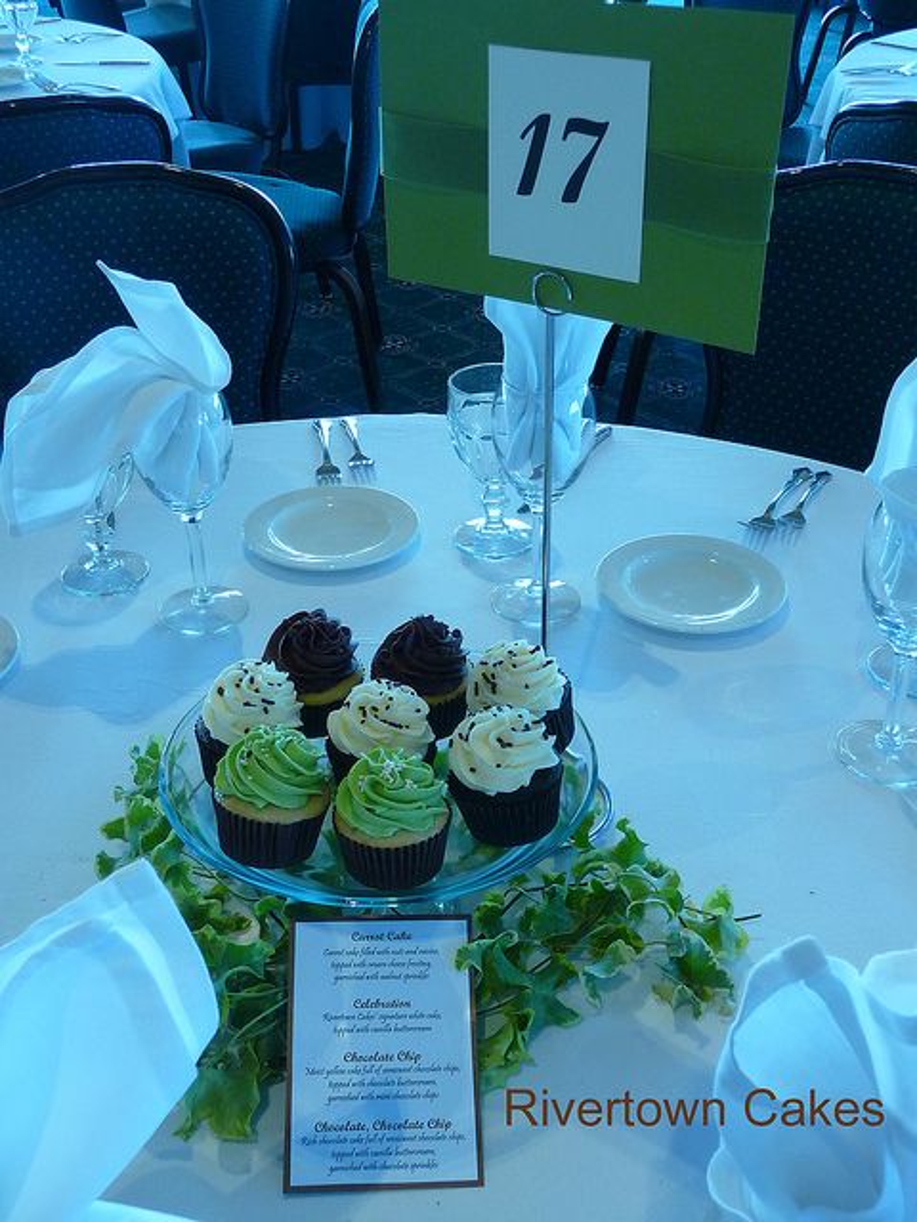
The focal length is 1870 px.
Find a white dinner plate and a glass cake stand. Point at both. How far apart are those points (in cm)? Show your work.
White dinner plate: pixel (690, 583), depth ≈ 153.4 cm
Glass cake stand: pixel (327, 858), depth ≈ 121.0 cm
Difference across the image ≈ 33.0 cm
Depth difference = 153.4 − 121.0 = 32.4 cm
Distance = √(difference across the image² + depth difference²) = √(33.0² + 32.4²) = 46.2 cm
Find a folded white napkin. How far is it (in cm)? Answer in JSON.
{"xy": [532, 380], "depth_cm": 147.8}
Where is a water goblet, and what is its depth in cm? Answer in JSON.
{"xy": [190, 505], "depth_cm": 149.0}
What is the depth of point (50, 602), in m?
1.536
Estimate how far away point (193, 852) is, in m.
1.193
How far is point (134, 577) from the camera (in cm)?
156.8
